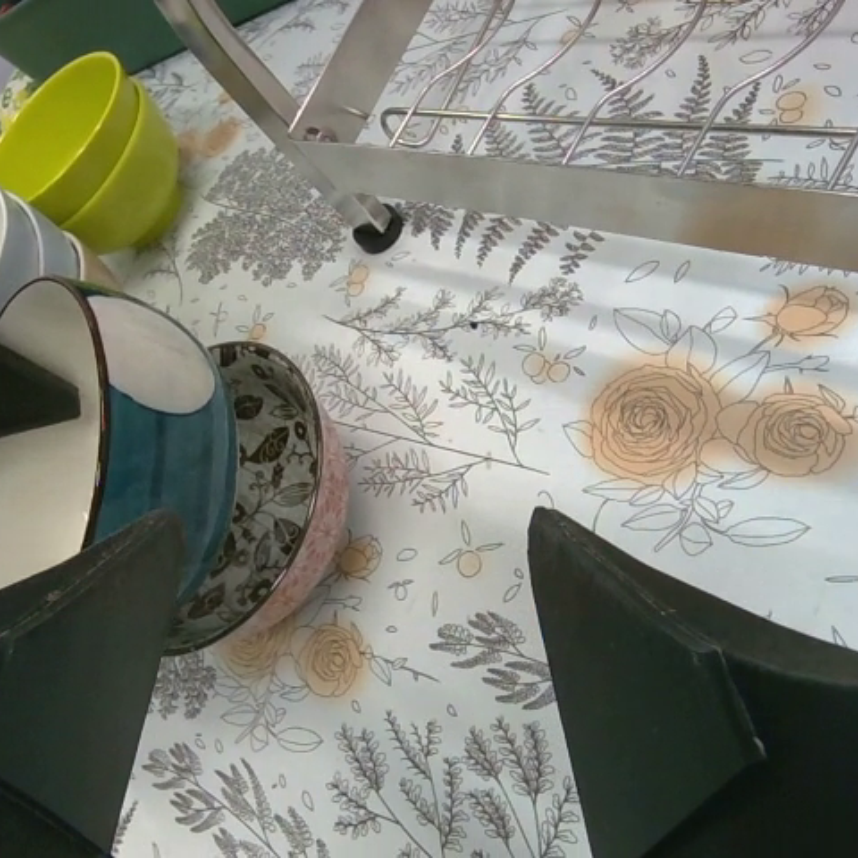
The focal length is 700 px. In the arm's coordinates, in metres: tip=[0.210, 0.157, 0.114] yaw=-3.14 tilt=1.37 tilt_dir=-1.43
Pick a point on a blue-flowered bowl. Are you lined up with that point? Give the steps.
Blue-flowered bowl: at (43, 492)
Where the gripper would land, going straight down: (528, 614)
Gap right in the picture ≈ -0.132 m
Gap up in the picture ≈ 0.038 m
Picture right, in the arm's axes = (cos(yaw), sin(yaw)) = (cos(-3.14), sin(-3.14)) = (-1.000, -0.002)
Picture up, in the arm's axes = (-sin(yaw), cos(yaw)) = (0.002, -1.000)
Move = gap right · picture right + gap up · picture up = -0.132 · (-1.000, -0.002) + 0.038 · (0.002, -1.000) = (0.132, -0.038) m
Goal = tip + move = (0.210, 0.157) + (0.132, -0.038) = (0.342, 0.119) m
Length of the move = √(0.132² + (-0.038)²) = 0.137 m
Lined up (within 0.02 m)? 0.137 ≥ 0.02, so no
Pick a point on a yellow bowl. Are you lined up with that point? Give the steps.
Yellow bowl: at (95, 88)
Where the gripper would land, going straight down: (528, 614)
Gap right in the picture ≈ -0.206 m
Gap up in the picture ≈ 0.317 m
Picture right, in the arm's axes = (cos(yaw), sin(yaw)) = (cos(-3.14), sin(-3.14)) = (-1.000, -0.002)
Picture up, in the arm's axes = (-sin(yaw), cos(yaw)) = (0.002, -1.000)
Move = gap right · picture right + gap up · picture up = -0.206 · (-1.000, -0.002) + 0.317 · (0.002, -1.000) = (0.207, -0.317) m
Goal = tip + move = (0.210, 0.157) + (0.207, -0.317) = (0.417, -0.160) m
Length of the move = √(0.207² + (-0.317)²) = 0.379 m
Lined up (within 0.02 m)? 0.379 ≥ 0.02, so no
